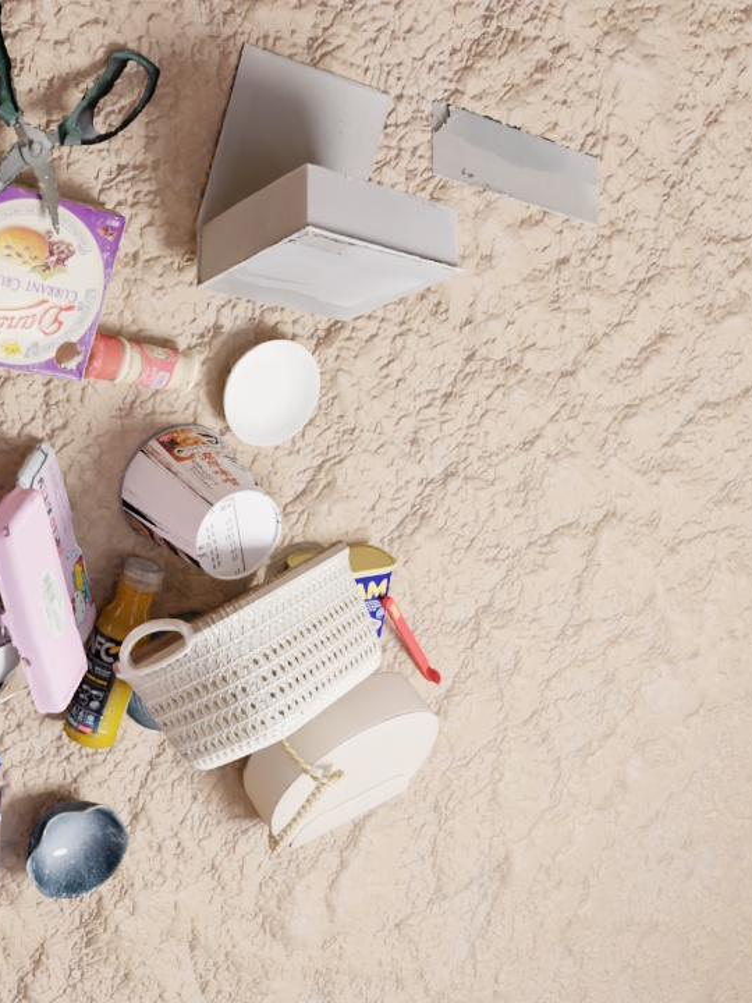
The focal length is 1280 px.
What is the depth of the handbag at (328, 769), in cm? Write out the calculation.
Edges: (260, 818), (428, 705)
Real span across the view ≈ 21.6 cm
Span in pixels = sqrt((428 - 260)^2 + (818 - 705)^2) = 202 px
Distance = focal length * real span / span in pixels = 1280 * 21.6 / 202 = 136.9 cm
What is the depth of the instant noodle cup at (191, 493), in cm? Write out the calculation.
Edges: (134, 453), (275, 548)
Real span across the view ≈ 15.5 cm
Span in pixels = sqrt((275 - 134)^2 + (548 - 453)^2) = 170 px
Distance = focal length * real span / span in pixels = 1280 * 15.5 / 170 = 116.7 cm
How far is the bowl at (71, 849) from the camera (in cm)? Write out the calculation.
Edges: (28, 849), (126, 849)
Real span across the view ≈ 9.9 cm
Span in pixels = 126 - 28 = 98 px
Distance = focal length * real span / span in pixels = 1280 * 9.9 / 98 = 129.3 cm
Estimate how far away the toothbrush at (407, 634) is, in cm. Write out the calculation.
Edges: (382, 596), (436, 684)
Real span across the view ≈ 11.2 cm
Span in pixels = sqrt((436 - 382)^2 + (684 - 596)^2) = 103 px
Distance = focal length * real span / span in pixels = 1280 * 11.2 / 103 = 139.2 cm
